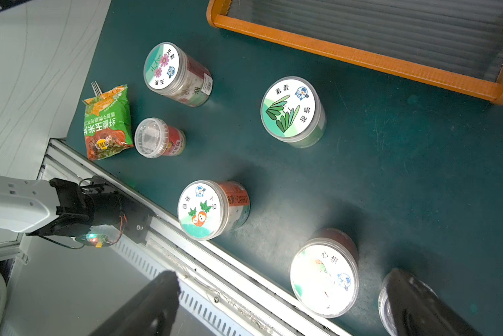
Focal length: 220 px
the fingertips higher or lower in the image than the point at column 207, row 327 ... higher
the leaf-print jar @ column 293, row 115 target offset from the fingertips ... 1.6 centimetres to the right, 0.2 centimetres up, 23.4 centimetres forward
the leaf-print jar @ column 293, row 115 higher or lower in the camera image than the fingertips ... higher
